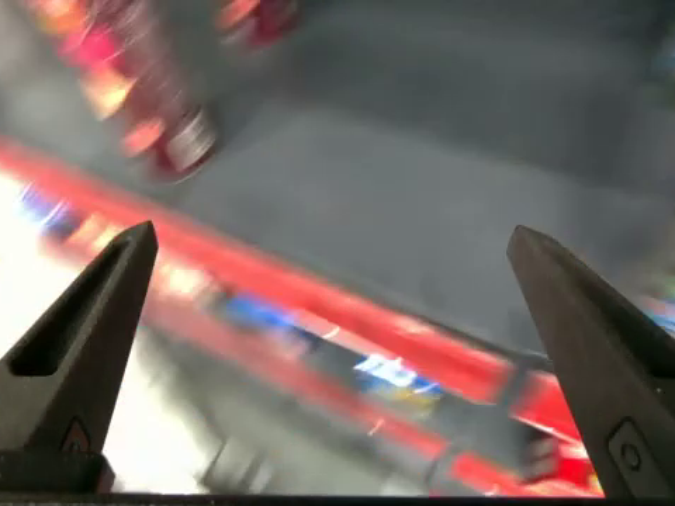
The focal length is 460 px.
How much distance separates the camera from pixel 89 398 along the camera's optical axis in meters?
0.08

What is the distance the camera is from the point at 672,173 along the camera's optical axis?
0.33m

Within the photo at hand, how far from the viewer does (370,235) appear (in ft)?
1.07

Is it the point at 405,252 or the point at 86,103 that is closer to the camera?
the point at 405,252

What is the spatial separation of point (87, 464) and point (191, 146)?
1.086ft

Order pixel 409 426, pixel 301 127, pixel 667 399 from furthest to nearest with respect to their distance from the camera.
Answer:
pixel 409 426, pixel 301 127, pixel 667 399

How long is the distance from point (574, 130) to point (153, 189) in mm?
326

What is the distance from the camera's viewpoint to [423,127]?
365 millimetres

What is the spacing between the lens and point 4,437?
6.1 cm

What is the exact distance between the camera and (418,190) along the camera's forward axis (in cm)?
33.9

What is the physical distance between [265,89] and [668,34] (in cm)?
32.1

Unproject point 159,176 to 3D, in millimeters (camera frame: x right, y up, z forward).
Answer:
(-147, 63, 368)

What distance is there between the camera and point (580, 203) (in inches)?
12.75

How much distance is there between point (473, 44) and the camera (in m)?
0.40

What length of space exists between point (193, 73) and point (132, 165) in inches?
4.32

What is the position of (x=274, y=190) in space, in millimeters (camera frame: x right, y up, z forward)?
(-49, 48, 351)

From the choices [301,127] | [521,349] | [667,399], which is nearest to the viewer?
[667,399]

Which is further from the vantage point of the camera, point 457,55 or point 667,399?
point 457,55

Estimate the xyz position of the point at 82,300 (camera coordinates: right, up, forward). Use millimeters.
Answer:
(-52, -10, 90)

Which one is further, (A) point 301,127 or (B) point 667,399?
(A) point 301,127

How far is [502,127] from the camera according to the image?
1.175ft

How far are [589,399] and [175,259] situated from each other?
345mm

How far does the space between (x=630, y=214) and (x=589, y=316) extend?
0.27 metres
